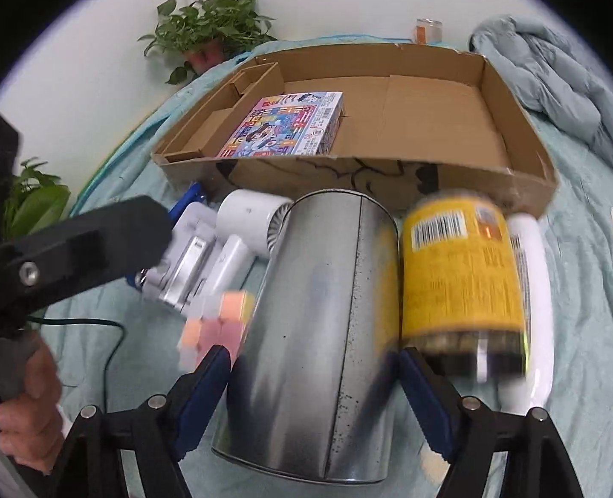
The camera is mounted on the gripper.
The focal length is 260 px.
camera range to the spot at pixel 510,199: 172 millimetres.
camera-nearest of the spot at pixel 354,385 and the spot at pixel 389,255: The spot at pixel 354,385.
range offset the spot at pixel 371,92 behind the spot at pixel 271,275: 259 millimetres.
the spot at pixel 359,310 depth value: 100 millimetres.
